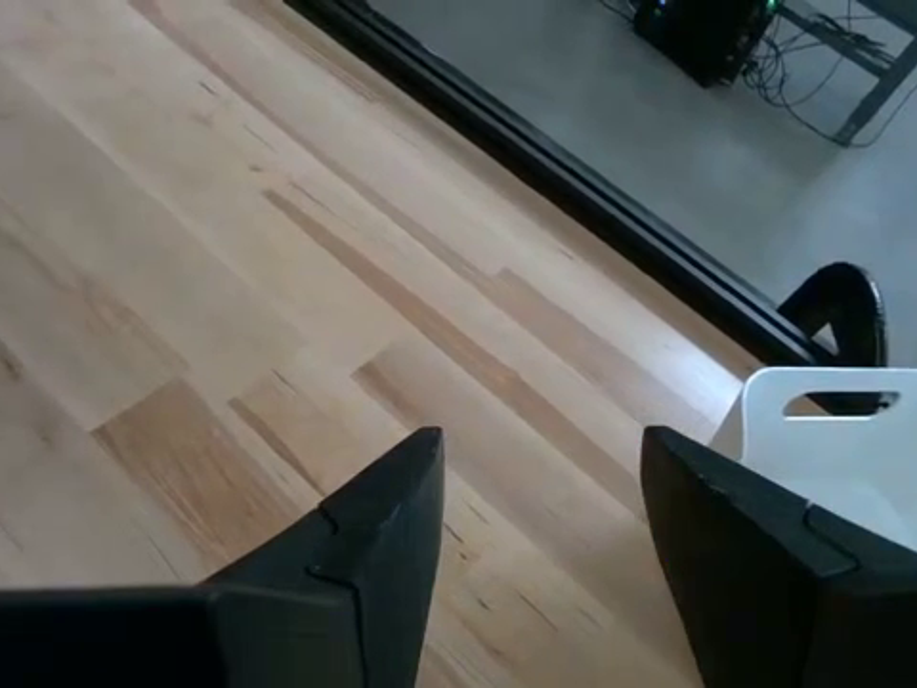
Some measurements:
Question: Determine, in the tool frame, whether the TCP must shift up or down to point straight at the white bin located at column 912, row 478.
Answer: down

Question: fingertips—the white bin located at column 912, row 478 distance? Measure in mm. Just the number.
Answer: 271

